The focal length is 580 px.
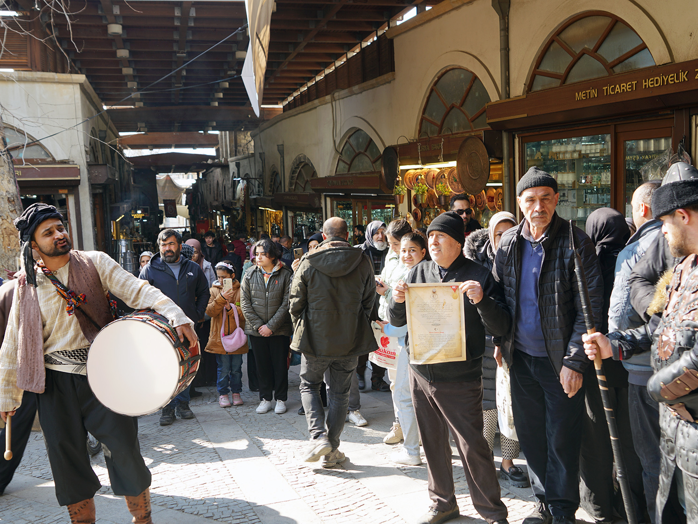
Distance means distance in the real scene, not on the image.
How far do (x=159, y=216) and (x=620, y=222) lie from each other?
26926mm

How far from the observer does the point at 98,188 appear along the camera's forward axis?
14.2 meters

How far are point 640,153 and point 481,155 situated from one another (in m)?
2.12

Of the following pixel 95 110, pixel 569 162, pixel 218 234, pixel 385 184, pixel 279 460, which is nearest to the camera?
pixel 279 460

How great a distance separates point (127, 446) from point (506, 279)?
239 centimetres

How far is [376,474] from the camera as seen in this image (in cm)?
429

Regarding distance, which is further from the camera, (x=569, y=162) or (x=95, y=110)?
(x=95, y=110)

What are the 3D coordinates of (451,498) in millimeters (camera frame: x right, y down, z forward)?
(610, 1410, 3466)

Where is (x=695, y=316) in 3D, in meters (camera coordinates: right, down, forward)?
(1.27, 0.20, 2.11)

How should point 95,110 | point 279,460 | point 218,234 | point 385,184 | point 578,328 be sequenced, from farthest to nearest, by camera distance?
point 218,234
point 95,110
point 385,184
point 279,460
point 578,328

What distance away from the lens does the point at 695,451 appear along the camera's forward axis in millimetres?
2151

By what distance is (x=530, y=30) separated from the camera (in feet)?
27.1

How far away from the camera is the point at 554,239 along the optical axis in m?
3.17

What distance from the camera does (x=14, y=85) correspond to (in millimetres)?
12785

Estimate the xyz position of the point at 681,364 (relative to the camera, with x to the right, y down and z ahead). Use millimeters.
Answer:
(1221, 376, 2110)

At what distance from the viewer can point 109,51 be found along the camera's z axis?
620 inches

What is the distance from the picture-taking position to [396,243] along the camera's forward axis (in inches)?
199

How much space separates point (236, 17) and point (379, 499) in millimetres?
11668

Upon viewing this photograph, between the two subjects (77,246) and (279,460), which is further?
(77,246)

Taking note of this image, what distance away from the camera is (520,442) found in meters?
3.41

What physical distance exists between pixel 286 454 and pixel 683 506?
2994 mm

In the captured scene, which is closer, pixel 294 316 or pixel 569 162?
pixel 294 316

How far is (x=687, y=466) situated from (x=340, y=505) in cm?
227
